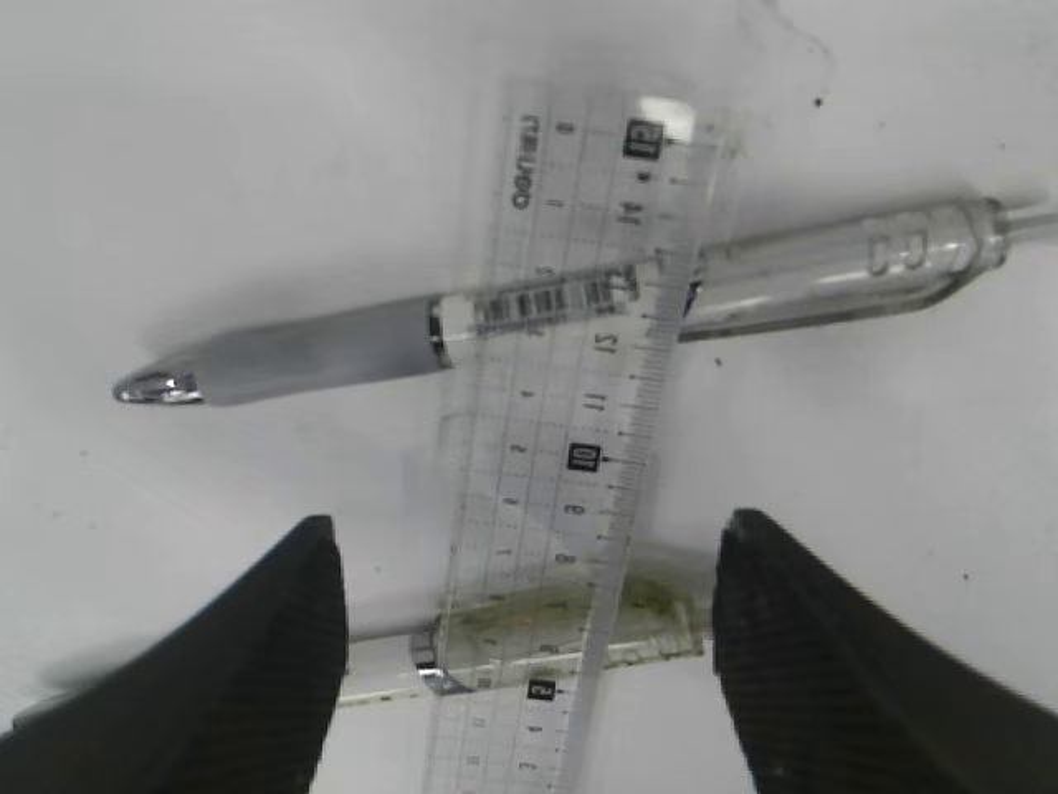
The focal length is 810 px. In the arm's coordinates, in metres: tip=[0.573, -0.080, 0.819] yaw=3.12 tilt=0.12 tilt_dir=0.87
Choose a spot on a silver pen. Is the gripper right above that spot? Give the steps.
Silver pen: at (880, 265)
Going straight down, the gripper lands at: (529, 472)
Offset right in the picture ≈ 0.051 m
Offset up in the picture ≈ 0.036 m
Picture right, in the arm's axes = (cos(yaw), sin(yaw)) = (cos(3.12), sin(3.12)) = (-1.000, 0.022)
Picture up, in the arm's axes = (-sin(yaw), cos(yaw)) = (-0.022, -1.000)
Move = offset right × picture right + offset up × picture up = 0.051 × (-1.000, 0.022) + 0.036 × (-0.022, -1.000) = (-0.052, -0.035) m
Target = tip + move = (0.573, -0.080) + (-0.052, -0.035) = (0.521, -0.115) m
Length of the move = √((-0.052)² + (-0.035)²) = 0.063 m
Lined up (within 0.02 m)? 0.063 ≥ 0.02, so no
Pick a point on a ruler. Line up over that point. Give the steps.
Ruler: at (607, 172)
Going straight down, the gripper lands at: (529, 472)
Offset right in the picture ≈ 0.011 m
Offset up in the picture ≈ 0.048 m
Picture right, in the arm's axes = (cos(yaw), sin(yaw)) = (cos(3.12), sin(3.12)) = (-1.000, 0.022)
Picture up, in the arm's axes = (-sin(yaw), cos(yaw)) = (-0.022, -1.000)
Move = offset right × picture right + offset up × picture up = 0.011 × (-1.000, 0.022) + 0.048 × (-0.022, -1.000) = (-0.012, -0.048) m
Target = tip + move = (0.573, -0.080) + (-0.012, -0.048) = (0.561, -0.128) m
Length of the move = √((-0.012)² + (-0.048)²) = 0.049 m
Lined up before the move (within 0.02 m)? 0.049 ≥ 0.02, so no
